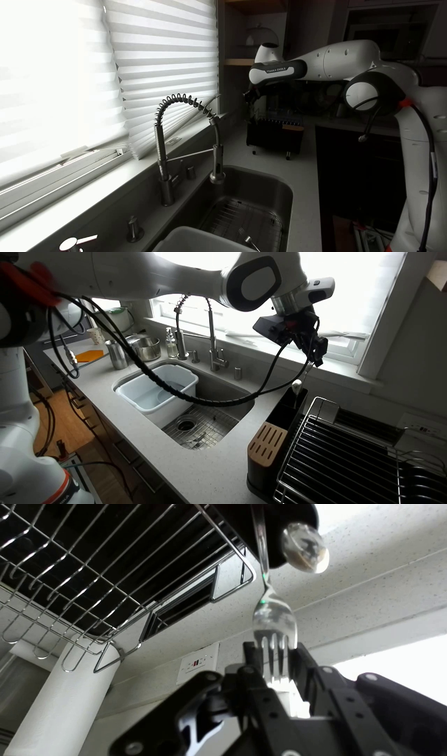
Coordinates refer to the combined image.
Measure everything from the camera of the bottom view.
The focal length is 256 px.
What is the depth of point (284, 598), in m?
0.499
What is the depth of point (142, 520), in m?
0.316
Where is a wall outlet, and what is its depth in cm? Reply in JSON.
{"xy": [198, 663], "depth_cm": 61.4}
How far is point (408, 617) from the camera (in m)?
0.371
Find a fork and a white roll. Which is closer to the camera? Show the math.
Fork: pixel (275, 616), depth ≈ 16.4 cm
White roll: pixel (66, 700), depth ≈ 55.0 cm
Comparison: 16.4 < 55.0
Answer: fork
